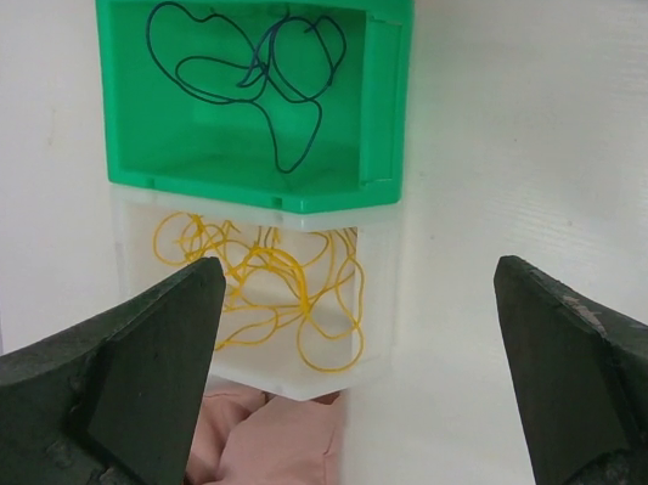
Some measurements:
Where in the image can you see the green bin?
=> (381, 88)
